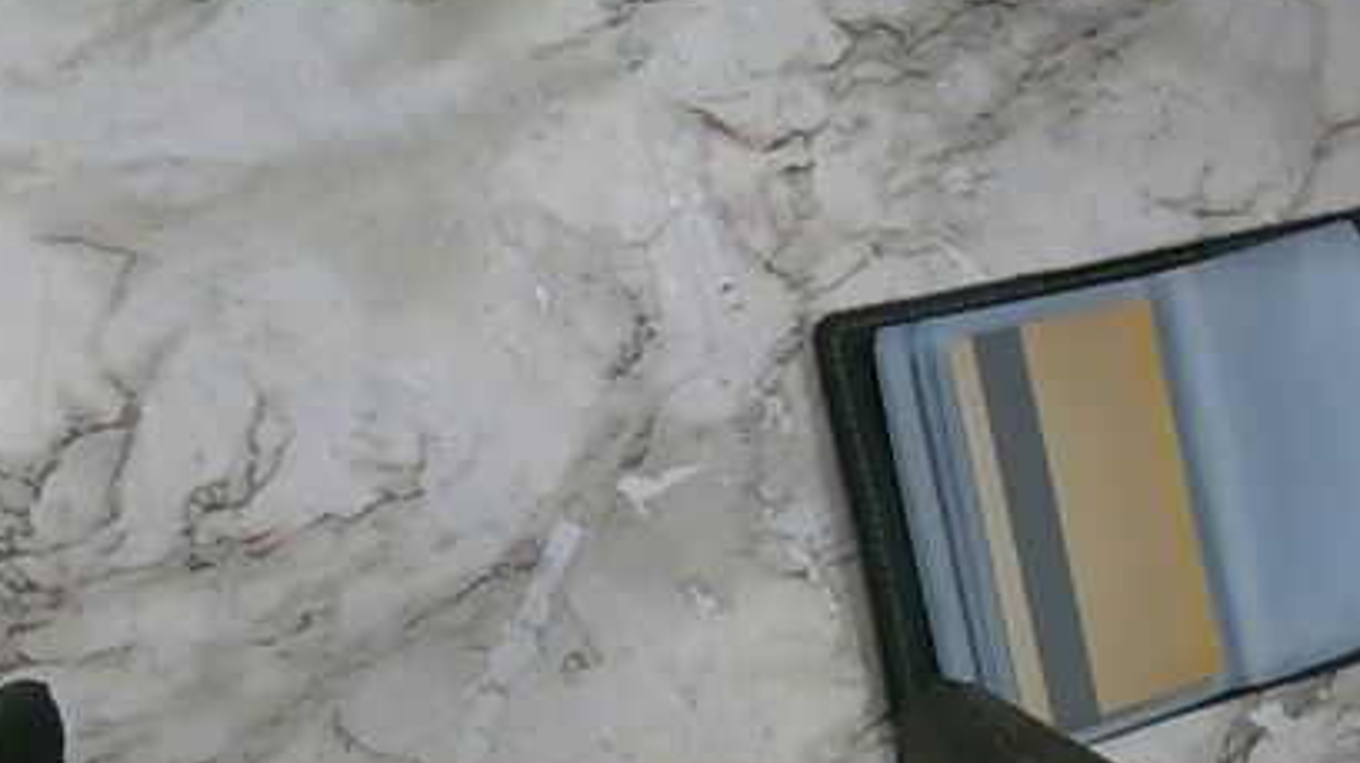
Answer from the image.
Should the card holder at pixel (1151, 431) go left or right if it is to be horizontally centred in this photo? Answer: left
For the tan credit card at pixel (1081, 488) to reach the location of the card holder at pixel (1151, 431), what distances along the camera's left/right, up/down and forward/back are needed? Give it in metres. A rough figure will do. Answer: right: 0.02 m, up: 0.01 m and forward: 0.01 m
